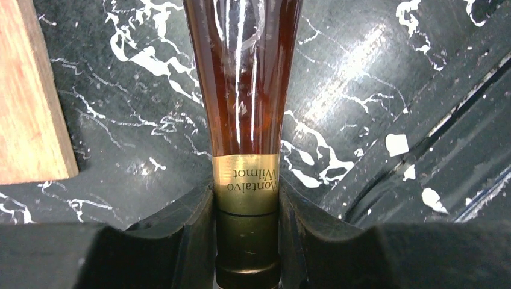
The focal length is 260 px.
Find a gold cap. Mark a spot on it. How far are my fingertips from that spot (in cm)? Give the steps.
Where the fingertips would meet: at (246, 178), depth ≈ 14.9 cm
Gold cap: at (247, 233), depth ≈ 10.7 cm
Ahead = object depth - fingertip depth = 10.7 - 14.9 = -4.2 cm
Right of the fingertips ≈ 0.1 cm
Down from the fingertips ≈ 1.8 cm
Total distance = √(ahead² + right² + down²) = √((-4.2)² + 0.1² + 1.8²) = 4.6 cm
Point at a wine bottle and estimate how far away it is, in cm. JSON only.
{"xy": [241, 29], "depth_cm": 9.8}
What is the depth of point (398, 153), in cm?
21.9
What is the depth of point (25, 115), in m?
0.204
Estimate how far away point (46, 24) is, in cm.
20.0
